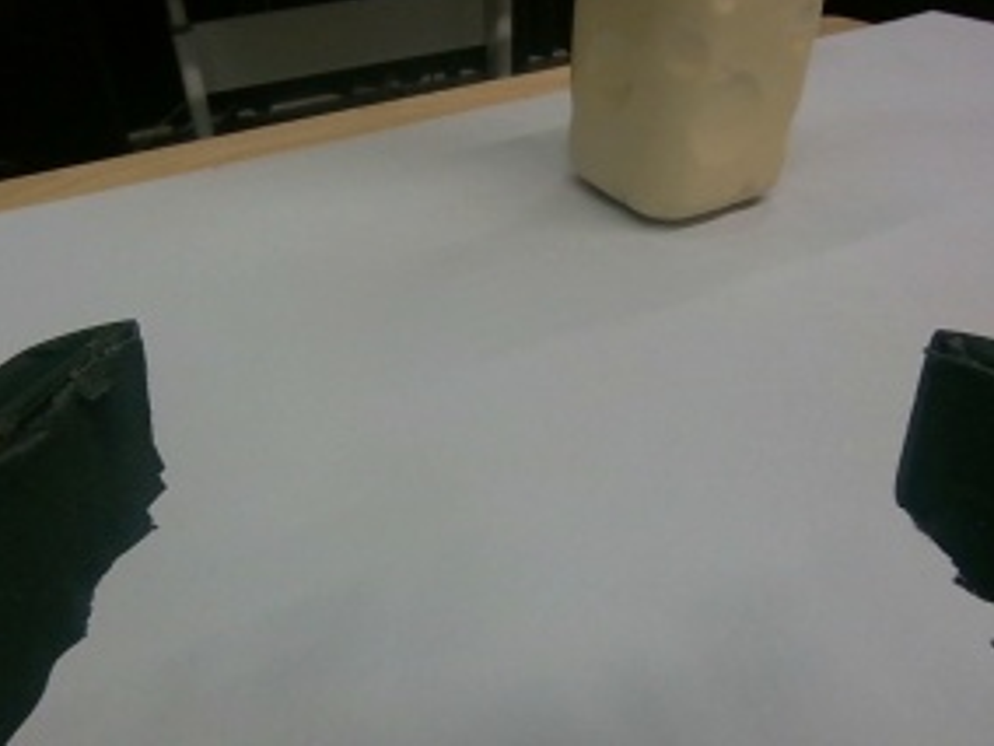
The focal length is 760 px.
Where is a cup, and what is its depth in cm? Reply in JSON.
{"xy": [691, 68], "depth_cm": 29.7}
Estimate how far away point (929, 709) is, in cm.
16.6
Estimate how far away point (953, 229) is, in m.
0.34
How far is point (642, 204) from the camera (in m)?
0.34
